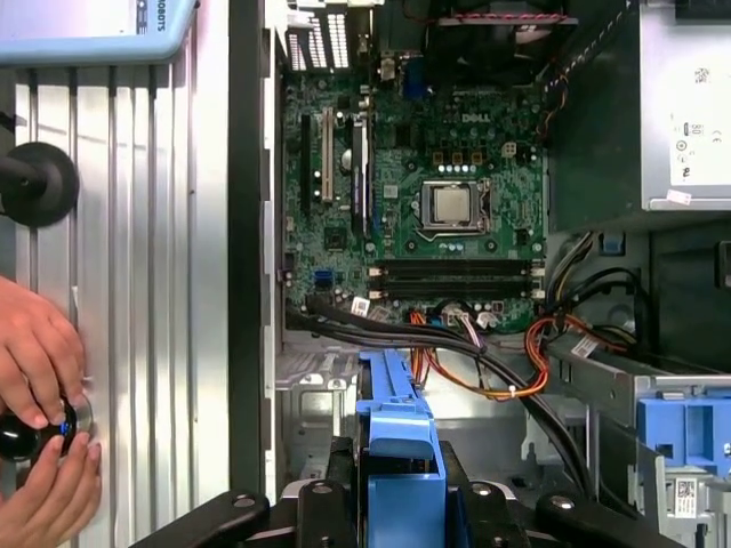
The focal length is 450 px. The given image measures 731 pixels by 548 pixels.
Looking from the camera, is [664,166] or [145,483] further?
[145,483]

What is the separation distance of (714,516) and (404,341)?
0.728 feet

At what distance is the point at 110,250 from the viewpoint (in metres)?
0.444

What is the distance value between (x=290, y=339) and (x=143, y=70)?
303 mm

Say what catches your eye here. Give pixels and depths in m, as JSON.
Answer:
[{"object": "power supply", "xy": [685, 114], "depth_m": 0.283}, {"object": "black knob", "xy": [17, 438], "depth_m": 0.391}, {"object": "disk", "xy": [394, 438], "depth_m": 0.121}]

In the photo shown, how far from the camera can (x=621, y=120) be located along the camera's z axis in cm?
30.6

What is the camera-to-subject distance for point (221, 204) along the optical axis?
444mm

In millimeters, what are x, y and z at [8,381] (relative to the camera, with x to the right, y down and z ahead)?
(-299, 85, 373)

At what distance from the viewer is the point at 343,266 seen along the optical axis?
1.386 ft

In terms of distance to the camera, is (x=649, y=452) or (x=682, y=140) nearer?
(x=649, y=452)

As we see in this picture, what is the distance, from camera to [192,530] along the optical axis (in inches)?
3.60

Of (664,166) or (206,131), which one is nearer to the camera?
(664,166)

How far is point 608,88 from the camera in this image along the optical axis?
1.059 ft

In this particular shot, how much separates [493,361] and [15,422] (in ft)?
1.360

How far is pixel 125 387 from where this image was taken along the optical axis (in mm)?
443

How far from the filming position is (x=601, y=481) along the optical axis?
1.068 feet

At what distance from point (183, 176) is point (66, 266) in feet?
0.481

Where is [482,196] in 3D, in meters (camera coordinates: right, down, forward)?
(0.109, -0.077, 0.421)
